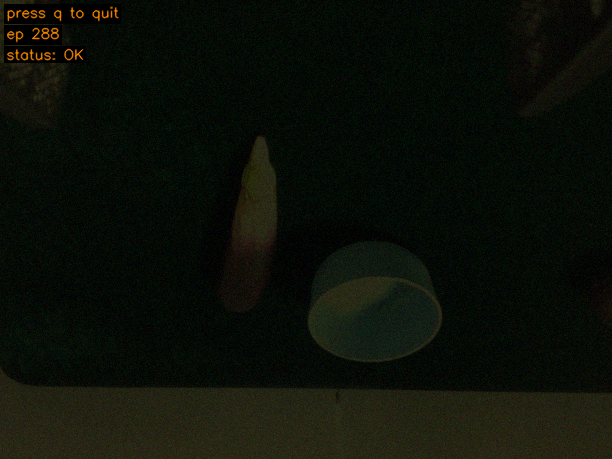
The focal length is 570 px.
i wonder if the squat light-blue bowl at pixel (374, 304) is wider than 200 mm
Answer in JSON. {"estimate": false}
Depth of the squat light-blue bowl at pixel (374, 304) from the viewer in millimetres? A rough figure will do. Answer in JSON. {"estimate_mm": 547}
